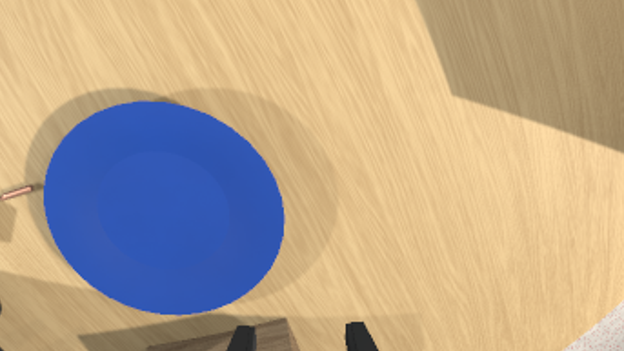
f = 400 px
Would the gripper have to move left or right to meet the drill bit seen at 8,195?
Options: left | right
left

Is the plate seen at 162,208 found on the right side of the jaws from the camera's view?
Options: No | Yes
No

Determine which is closer to the fingertips between the spot at pixel 537,57 and the spot at pixel 333,259.
Options: the spot at pixel 537,57 | the spot at pixel 333,259
the spot at pixel 333,259

Along the gripper's pointing direction, how far is the fingertip plane from the drill bit seen at 8,195?
Options: 70 mm | 524 mm | 268 mm | 137 mm
137 mm

From this vantage point, how far off is the plate seen at 162,208?
Options: 500 mm | 267 mm
267 mm

